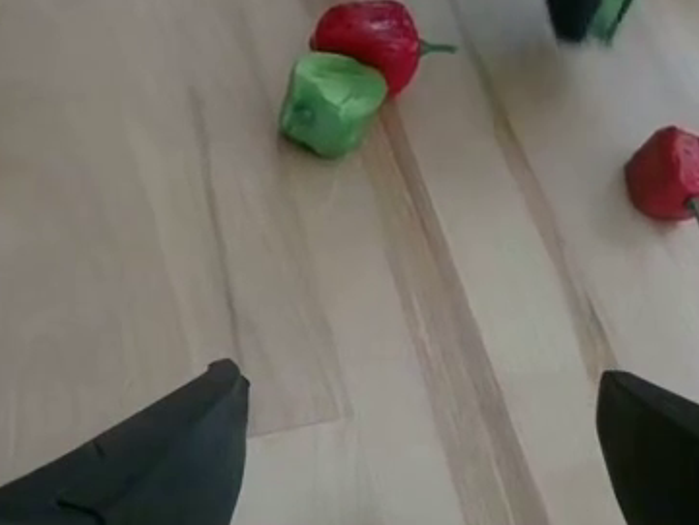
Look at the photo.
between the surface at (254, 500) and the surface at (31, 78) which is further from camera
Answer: The surface at (31, 78)
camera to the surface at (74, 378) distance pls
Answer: 150 millimeters
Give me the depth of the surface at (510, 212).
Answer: 219 millimeters
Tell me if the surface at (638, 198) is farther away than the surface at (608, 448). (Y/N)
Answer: Y
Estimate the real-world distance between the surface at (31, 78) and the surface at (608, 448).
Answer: 183 millimeters
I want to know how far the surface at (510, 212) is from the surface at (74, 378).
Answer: 147 millimeters
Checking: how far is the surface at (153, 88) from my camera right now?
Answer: 200 millimeters
